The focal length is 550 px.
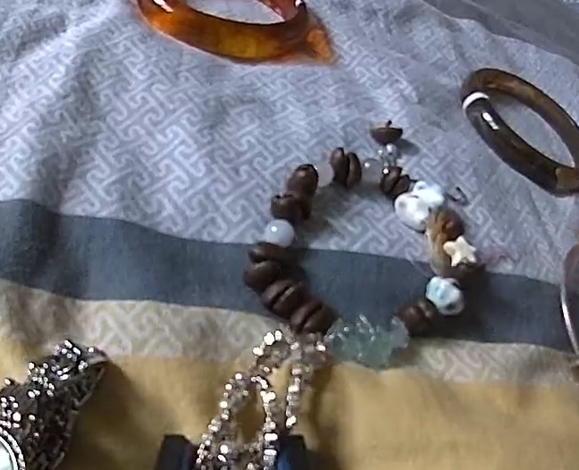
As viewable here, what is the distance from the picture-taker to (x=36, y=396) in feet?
0.326

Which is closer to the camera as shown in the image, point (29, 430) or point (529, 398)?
point (29, 430)

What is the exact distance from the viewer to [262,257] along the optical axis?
0.471 ft

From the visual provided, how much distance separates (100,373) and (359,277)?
0.074 metres

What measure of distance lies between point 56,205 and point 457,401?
0.383 feet

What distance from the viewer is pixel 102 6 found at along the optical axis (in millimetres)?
196

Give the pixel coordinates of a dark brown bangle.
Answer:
(529, 131)

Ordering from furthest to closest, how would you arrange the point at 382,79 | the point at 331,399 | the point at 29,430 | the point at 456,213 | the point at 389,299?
the point at 382,79, the point at 456,213, the point at 389,299, the point at 331,399, the point at 29,430

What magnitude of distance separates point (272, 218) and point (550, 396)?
9.8 cm

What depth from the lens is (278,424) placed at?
11.5 cm

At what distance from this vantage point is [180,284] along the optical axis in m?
0.133

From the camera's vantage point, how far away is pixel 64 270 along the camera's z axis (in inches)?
4.92

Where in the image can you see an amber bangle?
(225, 6)

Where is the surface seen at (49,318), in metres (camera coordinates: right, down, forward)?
(-0.055, 0.018, 0.116)

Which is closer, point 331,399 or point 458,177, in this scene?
point 331,399

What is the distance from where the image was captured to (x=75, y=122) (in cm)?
15.5

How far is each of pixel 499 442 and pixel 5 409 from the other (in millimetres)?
119

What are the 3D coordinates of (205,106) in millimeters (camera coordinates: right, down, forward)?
(-26, -42, 175)

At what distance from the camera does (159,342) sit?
4.78 inches

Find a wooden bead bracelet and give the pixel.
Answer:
(359, 261)
